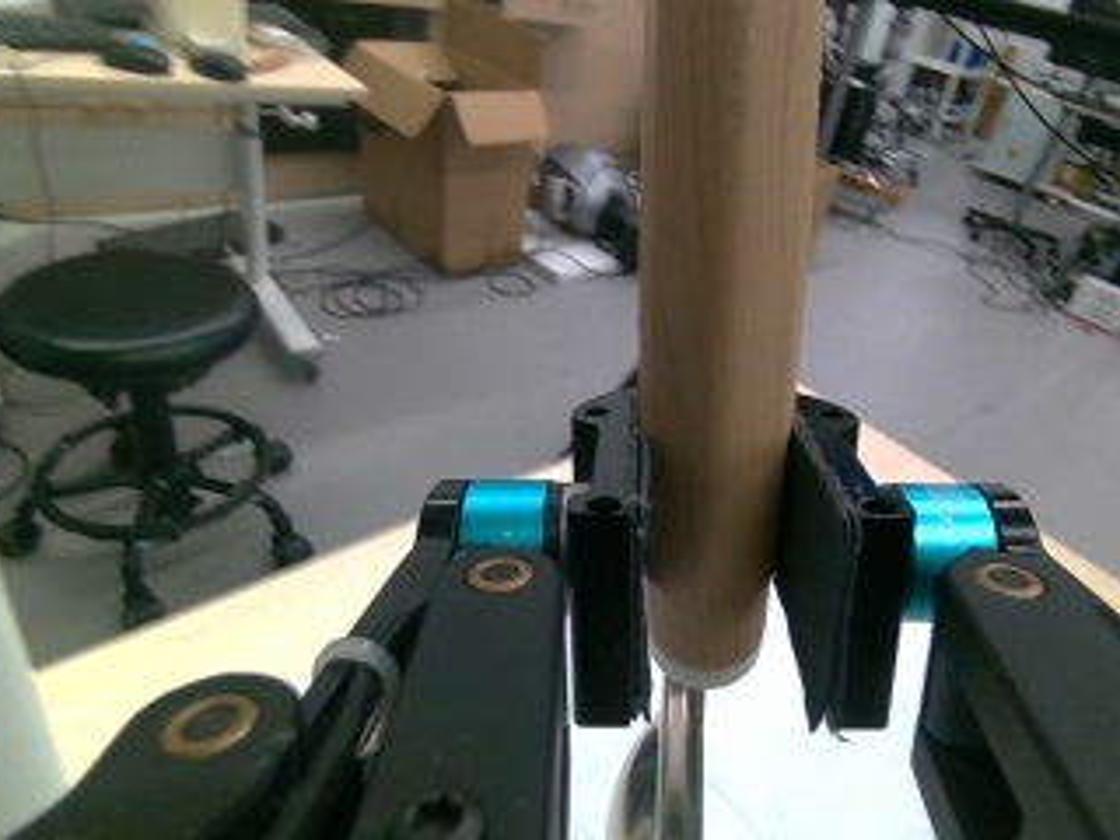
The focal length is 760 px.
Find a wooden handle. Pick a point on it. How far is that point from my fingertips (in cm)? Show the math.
Where the fingertips would meet: at (703, 462), depth ≈ 11.2 cm
Wooden handle: at (733, 47), depth ≈ 7.6 cm
Forward = object depth - fingertip depth = 7.6 - 11.2 = -3.6 cm
Right of the fingertips ≈ 0.0 cm
Down from the fingertips ≈ -4.4 cm
Total distance = sqrt(forward^2 + right^2 + down^2) = sqrt((-3.6)^2 + 0.0^2 + (-4.4)^2) = 5.7 cm
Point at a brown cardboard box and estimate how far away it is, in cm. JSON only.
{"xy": [456, 120], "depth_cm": 196.8}
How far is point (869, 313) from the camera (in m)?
2.770
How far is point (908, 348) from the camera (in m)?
2.581
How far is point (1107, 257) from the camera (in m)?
3.468
